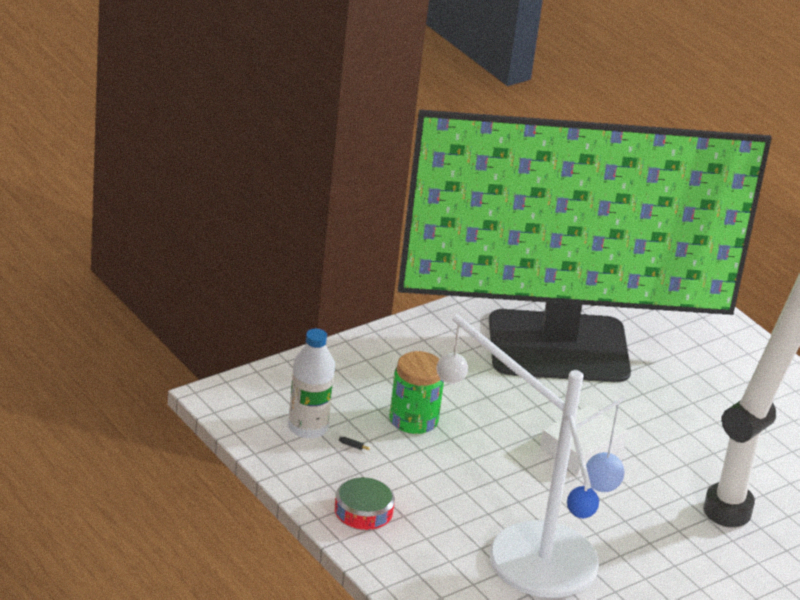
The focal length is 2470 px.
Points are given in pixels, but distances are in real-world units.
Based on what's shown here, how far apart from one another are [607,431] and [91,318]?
193.6 centimetres

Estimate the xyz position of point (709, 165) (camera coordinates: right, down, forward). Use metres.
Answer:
(0.468, -0.203, 3.727)

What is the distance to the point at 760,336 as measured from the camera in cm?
400.5

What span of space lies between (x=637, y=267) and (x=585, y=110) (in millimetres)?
2503

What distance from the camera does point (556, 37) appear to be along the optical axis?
6.596 m

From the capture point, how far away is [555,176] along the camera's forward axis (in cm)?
373.3

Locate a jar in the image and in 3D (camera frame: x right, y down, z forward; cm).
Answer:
(416, 393), at (2.4, 13.9, 365.6)

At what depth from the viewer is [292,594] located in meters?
4.700

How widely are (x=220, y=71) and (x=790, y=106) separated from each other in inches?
84.06

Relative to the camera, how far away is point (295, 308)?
4788 millimetres

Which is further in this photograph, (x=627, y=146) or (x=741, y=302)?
(x=741, y=302)

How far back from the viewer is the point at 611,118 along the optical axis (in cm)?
627.6

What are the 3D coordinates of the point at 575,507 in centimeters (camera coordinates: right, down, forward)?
(22.7, 26.8, 318.7)

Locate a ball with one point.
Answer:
[605, 472]

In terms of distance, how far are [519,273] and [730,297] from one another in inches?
13.26

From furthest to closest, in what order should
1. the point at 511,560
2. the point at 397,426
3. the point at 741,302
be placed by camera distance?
the point at 741,302 > the point at 397,426 > the point at 511,560

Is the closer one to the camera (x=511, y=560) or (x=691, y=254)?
(x=511, y=560)

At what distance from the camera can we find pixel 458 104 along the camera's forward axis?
6.258 m

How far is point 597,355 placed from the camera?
3.901 m
